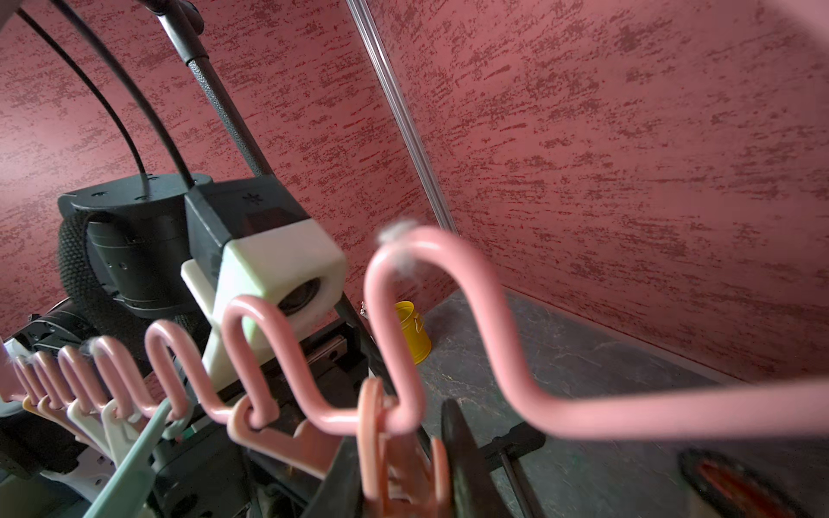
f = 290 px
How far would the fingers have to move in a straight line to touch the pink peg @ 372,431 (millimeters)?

I'd put it at 40 millimeters.

